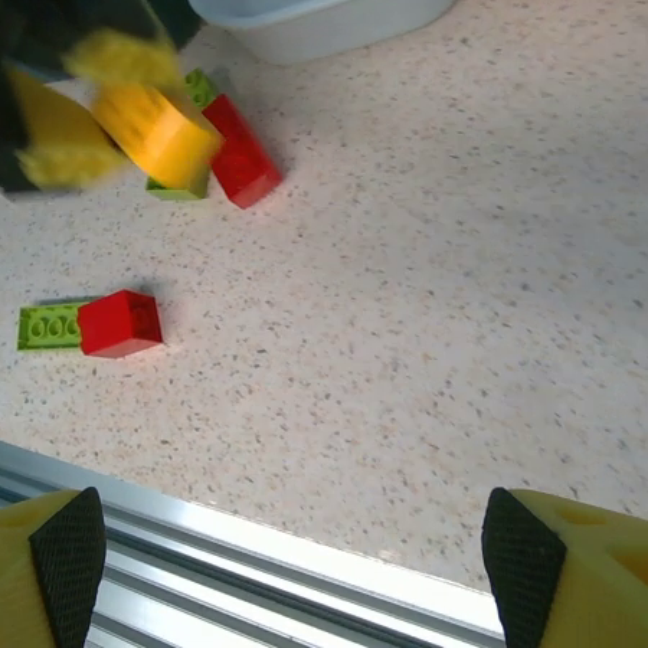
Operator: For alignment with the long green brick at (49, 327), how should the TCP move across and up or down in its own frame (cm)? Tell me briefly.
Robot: The gripper should go 16.3 cm left and 11.0 cm down.
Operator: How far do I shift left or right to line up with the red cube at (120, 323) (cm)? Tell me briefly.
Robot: Looks like 10.1 cm left.
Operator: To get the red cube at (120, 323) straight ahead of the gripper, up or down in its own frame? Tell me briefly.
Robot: Move down.
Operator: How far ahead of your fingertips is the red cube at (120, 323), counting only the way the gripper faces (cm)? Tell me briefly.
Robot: Still 23.1 cm.
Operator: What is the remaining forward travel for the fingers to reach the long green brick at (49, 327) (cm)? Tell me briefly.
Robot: About 27.1 cm along the axis.
